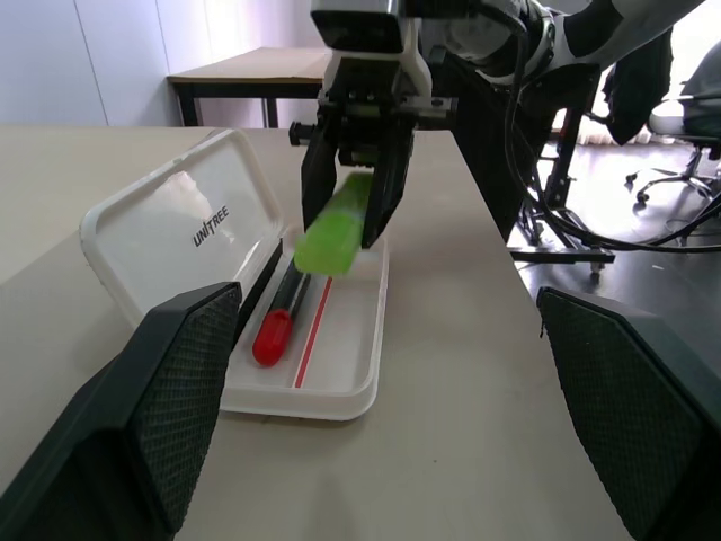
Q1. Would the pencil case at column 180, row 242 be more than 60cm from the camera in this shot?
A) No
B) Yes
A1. A

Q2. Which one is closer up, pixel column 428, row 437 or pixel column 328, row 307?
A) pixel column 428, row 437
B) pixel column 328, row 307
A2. A

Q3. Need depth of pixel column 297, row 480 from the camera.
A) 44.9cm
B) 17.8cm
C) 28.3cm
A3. B

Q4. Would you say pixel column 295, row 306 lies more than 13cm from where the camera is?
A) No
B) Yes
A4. B

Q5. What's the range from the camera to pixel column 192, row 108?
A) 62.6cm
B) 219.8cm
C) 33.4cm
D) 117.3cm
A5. D

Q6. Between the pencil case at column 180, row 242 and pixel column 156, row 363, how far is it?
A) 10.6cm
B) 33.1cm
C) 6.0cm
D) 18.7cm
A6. D

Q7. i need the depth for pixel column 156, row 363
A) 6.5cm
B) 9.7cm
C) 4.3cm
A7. A

